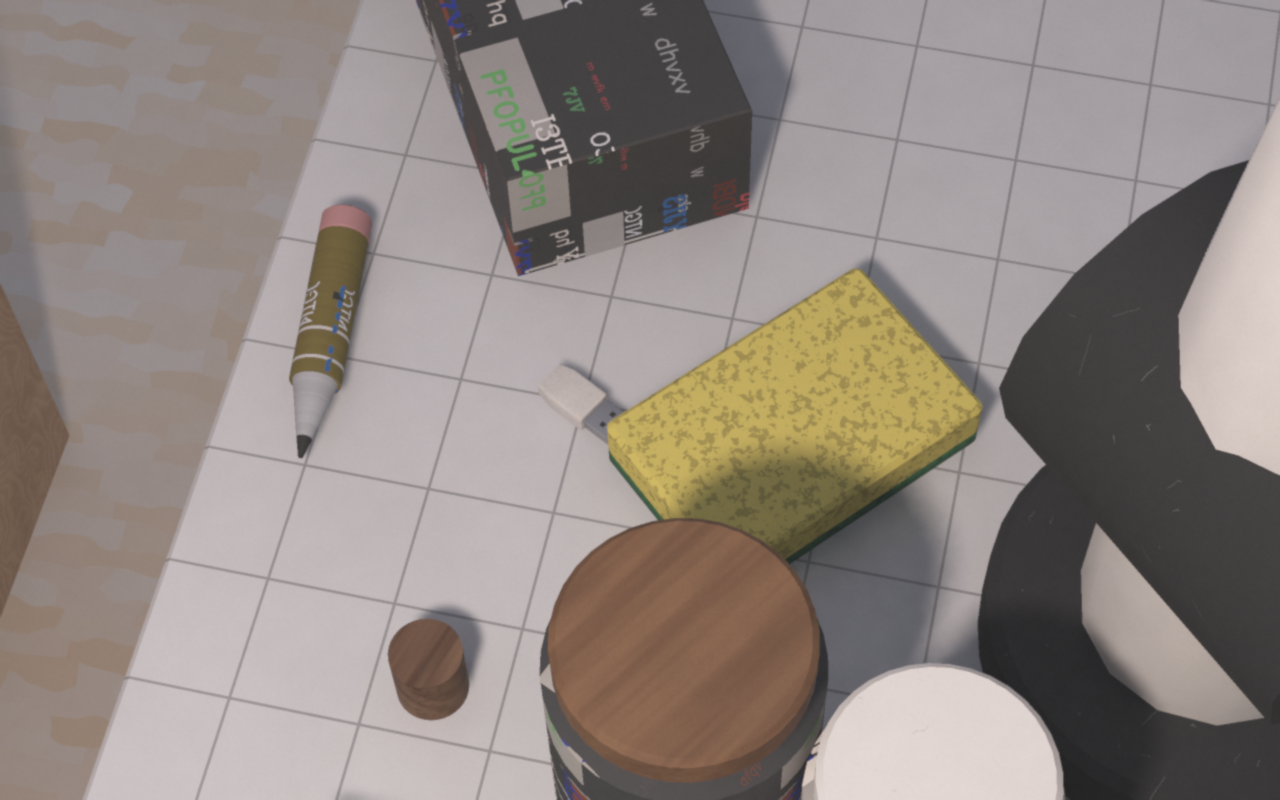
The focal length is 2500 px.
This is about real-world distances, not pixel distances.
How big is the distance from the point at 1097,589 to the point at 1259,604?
0.397 ft

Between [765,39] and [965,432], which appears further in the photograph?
[765,39]

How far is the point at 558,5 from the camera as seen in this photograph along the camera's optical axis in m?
0.90

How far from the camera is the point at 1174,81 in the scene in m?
0.96

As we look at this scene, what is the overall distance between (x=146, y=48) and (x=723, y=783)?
1218 millimetres

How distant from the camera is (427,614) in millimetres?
852

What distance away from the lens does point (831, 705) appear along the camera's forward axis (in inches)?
32.81

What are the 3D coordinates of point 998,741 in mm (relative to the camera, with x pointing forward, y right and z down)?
(680, 98, 93)

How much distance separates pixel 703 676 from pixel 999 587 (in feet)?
0.55

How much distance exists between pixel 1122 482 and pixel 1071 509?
5.38 inches

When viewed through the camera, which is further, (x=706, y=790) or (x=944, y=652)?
(x=944, y=652)

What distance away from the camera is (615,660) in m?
0.68

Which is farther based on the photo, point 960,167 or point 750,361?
point 960,167

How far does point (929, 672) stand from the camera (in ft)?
2.27

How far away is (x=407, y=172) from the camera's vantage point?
941 millimetres

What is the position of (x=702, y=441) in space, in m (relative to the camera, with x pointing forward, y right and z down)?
(0.855, 0.021, 0.014)

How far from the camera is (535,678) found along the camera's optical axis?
84.0 centimetres
